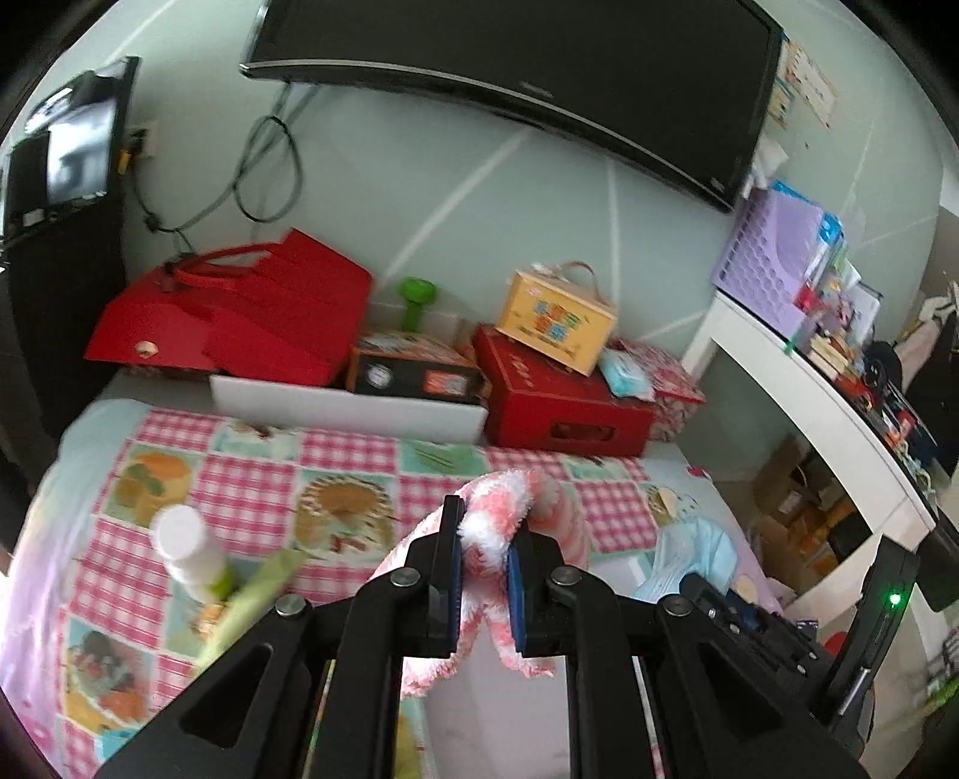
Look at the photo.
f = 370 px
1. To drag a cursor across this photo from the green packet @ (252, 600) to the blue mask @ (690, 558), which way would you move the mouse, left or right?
right
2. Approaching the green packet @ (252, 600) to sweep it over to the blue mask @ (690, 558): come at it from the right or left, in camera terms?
left
